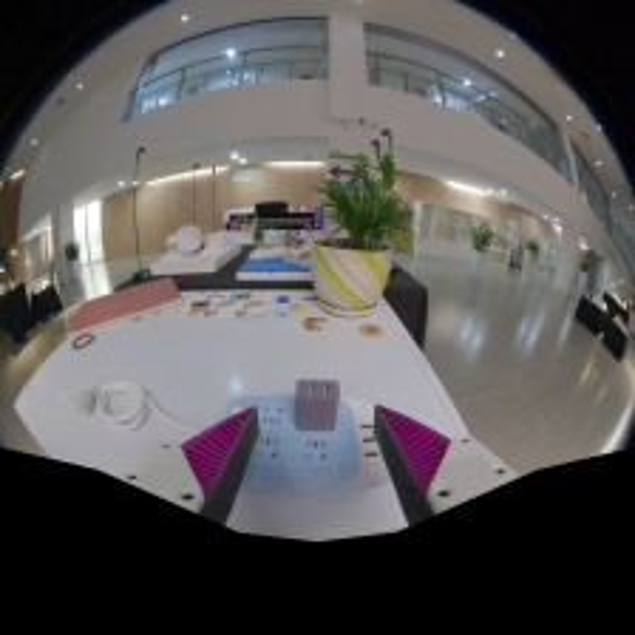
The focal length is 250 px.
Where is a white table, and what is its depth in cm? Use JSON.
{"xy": [214, 355], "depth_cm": 38.6}
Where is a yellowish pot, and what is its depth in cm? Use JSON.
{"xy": [355, 267], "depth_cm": 46.1}
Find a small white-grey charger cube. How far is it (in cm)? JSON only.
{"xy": [318, 401], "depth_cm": 20.8}
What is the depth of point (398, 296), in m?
0.80
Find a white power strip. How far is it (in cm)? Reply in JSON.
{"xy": [310, 452], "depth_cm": 20.0}
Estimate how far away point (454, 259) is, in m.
5.32
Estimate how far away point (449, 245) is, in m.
5.17
